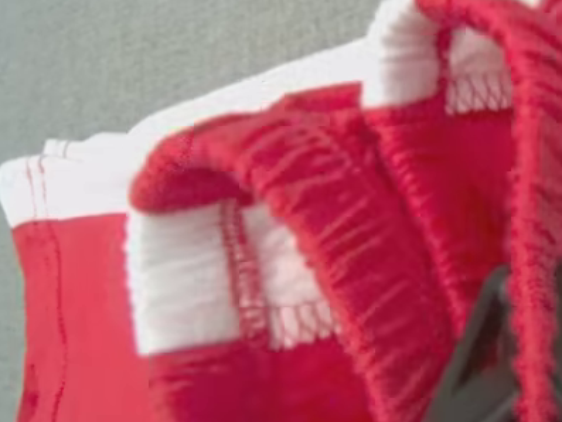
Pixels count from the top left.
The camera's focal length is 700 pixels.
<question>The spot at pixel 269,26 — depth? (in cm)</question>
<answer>23.9 cm.</answer>
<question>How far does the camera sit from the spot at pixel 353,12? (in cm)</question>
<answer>21.2 cm.</answer>
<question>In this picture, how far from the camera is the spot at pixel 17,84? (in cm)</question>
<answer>35.3 cm.</answer>
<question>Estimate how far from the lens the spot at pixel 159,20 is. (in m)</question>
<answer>0.283 m.</answer>
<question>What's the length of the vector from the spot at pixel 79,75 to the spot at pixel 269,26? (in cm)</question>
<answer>10.8 cm.</answer>
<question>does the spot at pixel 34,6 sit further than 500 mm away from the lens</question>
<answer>No.</answer>
